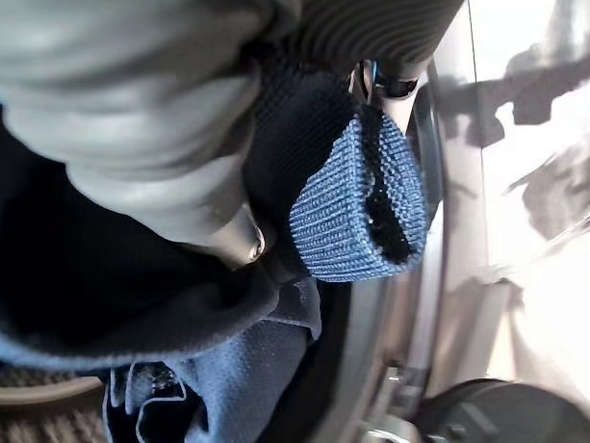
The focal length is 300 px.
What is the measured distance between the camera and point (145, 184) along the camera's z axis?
60 millimetres

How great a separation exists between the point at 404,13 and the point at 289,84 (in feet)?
0.102

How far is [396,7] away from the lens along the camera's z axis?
0.216ft

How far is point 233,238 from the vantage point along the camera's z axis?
0.079m

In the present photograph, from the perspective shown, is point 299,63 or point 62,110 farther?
point 299,63

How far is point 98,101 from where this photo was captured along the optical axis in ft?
0.152

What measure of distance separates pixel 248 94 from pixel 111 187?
0.033 m

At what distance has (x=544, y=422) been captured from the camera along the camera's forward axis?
19.6cm

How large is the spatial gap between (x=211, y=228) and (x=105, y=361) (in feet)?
0.130

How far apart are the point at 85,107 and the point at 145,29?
0.052 ft

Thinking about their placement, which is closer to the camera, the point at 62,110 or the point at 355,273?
the point at 62,110

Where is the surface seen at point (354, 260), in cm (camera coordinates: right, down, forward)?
(1.6, 1.1, 8.3)

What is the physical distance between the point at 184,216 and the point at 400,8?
6.4cm

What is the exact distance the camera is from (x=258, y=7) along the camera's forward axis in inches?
2.02

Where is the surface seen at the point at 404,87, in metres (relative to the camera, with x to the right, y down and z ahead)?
(0.036, -0.044, 0.103)

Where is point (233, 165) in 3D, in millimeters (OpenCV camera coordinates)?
(-13, -12, 66)

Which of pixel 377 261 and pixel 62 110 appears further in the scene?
pixel 377 261

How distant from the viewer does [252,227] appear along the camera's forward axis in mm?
84

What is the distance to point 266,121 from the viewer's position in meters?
0.090

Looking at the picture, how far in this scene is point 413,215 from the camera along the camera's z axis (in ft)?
0.261
